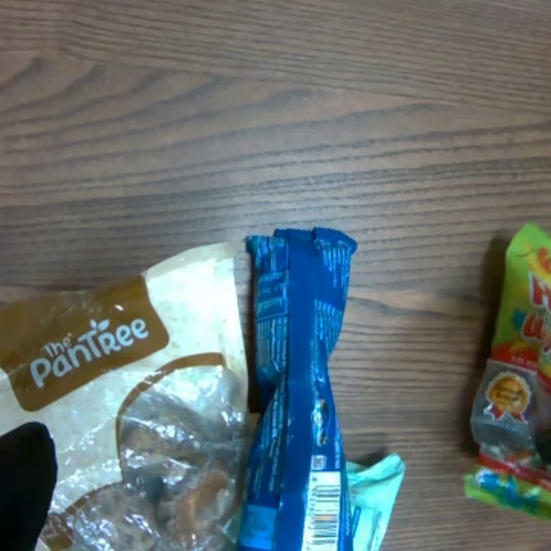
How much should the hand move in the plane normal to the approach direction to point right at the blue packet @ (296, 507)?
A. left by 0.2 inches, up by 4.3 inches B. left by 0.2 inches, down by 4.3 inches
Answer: B
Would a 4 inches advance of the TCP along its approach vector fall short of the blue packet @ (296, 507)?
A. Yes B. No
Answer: B
